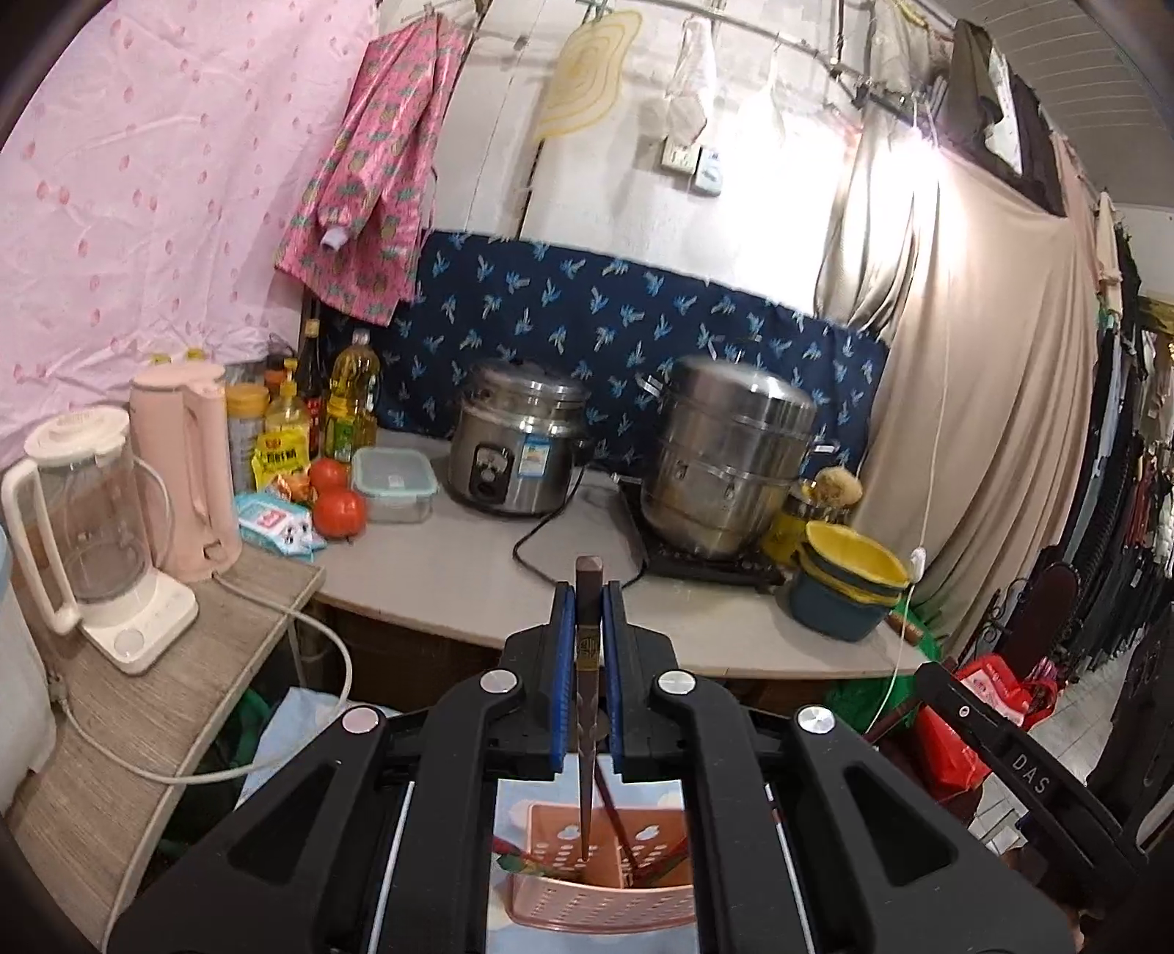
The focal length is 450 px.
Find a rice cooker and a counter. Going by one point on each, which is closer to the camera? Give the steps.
Rice cooker: at (514, 448), depth ≈ 75.9 cm
Counter: at (470, 573), depth ≈ 64.2 cm
Depths: 64.2 < 75.9
Closer: counter
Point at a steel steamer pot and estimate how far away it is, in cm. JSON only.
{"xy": [727, 456], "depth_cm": 69.5}
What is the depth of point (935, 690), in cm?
14.7
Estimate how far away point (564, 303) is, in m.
0.949
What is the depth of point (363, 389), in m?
0.782
